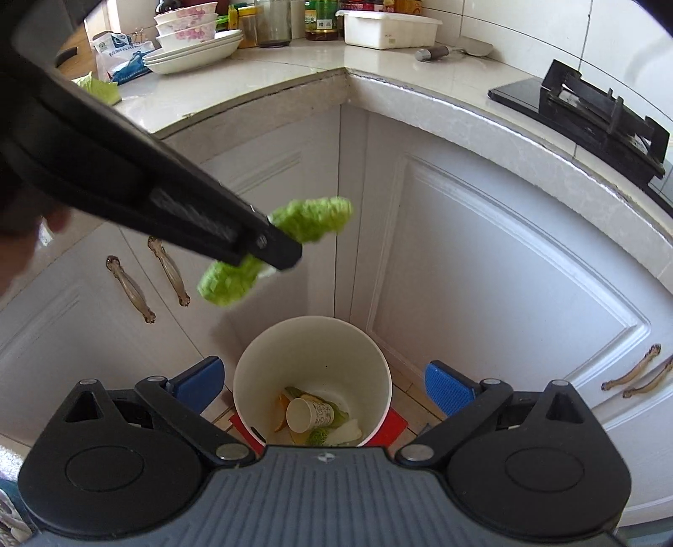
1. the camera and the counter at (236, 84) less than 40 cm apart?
yep
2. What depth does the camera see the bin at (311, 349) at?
58.9 cm
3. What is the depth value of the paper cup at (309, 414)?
58.9 cm
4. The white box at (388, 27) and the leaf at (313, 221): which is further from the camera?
the white box
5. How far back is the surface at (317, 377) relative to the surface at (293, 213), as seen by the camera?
50.0 cm
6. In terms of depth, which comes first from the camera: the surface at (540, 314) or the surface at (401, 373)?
the surface at (540, 314)
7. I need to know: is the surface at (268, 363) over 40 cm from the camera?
yep
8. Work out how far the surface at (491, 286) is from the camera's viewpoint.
44.6 cm
